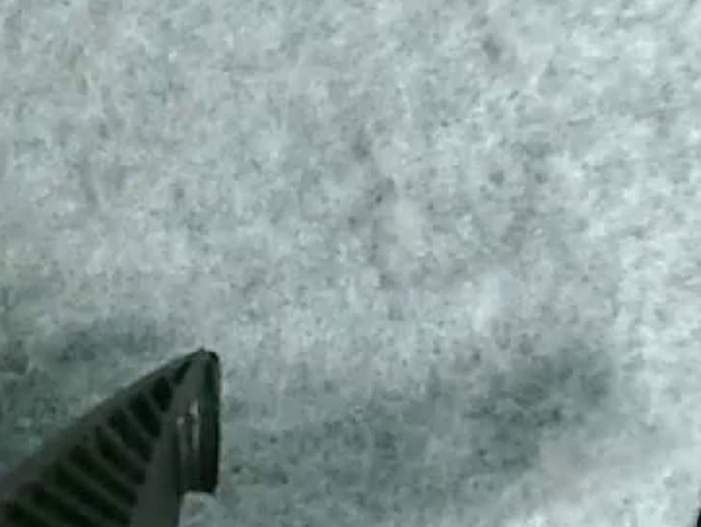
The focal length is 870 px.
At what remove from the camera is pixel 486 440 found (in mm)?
138

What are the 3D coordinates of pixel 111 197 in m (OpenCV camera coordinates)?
(-0.039, -0.011, 0.140)

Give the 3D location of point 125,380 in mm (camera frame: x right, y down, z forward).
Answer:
(-35, 18, 137)

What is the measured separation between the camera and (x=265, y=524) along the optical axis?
13.6 cm

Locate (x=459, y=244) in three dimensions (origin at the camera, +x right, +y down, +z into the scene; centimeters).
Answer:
(1.7, -0.3, 14.0)

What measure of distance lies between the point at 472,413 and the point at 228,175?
0.176 ft

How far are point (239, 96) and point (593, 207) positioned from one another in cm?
5.9

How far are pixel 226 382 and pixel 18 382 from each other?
33mm

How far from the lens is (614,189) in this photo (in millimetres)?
142

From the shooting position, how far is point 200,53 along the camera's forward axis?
143 millimetres

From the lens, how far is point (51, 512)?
3.60 inches

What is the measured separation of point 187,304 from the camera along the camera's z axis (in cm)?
13.8

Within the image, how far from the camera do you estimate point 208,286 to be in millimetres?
139

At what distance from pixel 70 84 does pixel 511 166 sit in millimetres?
73

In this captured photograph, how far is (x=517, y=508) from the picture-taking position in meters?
0.137

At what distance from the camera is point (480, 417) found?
13.8 centimetres

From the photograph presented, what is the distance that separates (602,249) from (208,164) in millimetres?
64

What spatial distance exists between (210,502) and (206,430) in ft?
0.083
